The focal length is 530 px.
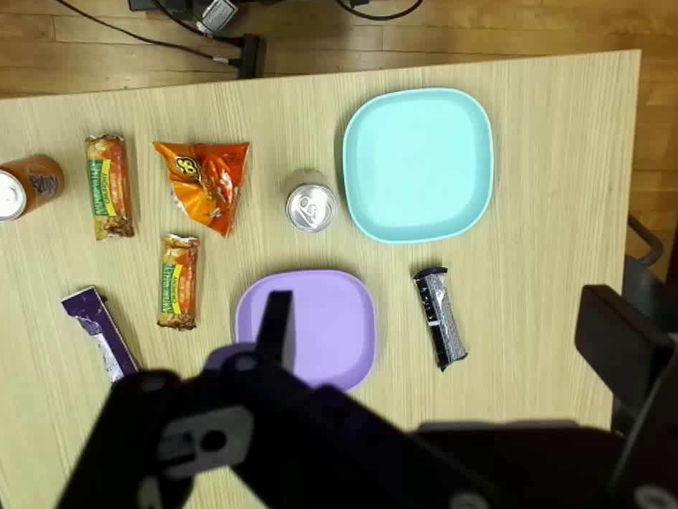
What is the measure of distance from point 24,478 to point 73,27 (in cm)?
99.5

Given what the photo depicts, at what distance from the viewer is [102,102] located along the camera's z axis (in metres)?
0.61

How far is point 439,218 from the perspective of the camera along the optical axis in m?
0.70

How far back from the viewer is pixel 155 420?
9.7 centimetres

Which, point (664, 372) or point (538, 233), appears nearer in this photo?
point (664, 372)

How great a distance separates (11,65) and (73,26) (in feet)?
0.57

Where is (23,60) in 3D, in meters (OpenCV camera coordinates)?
(-0.741, -0.456, 1.240)

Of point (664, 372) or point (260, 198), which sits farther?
point (260, 198)

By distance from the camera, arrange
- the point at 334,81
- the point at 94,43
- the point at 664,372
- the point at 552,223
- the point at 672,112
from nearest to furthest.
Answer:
1. the point at 664,372
2. the point at 334,81
3. the point at 552,223
4. the point at 94,43
5. the point at 672,112

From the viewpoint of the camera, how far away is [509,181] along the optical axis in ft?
2.28

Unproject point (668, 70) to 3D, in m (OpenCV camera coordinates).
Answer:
(0.881, -0.493, 1.421)

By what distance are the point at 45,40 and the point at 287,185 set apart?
0.94 metres

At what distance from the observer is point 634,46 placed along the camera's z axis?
1391 millimetres

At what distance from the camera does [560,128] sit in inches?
26.79

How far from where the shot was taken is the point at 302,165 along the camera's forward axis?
661 mm

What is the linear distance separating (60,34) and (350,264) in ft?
3.28

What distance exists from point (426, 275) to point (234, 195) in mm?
271

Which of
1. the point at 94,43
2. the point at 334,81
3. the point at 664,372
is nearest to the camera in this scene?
the point at 664,372

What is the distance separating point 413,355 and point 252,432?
25.98 inches

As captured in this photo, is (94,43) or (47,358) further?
(94,43)

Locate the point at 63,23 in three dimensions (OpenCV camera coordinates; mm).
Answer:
(-640, -537, 1227)

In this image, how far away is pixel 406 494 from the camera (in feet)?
0.24

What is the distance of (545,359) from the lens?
783mm
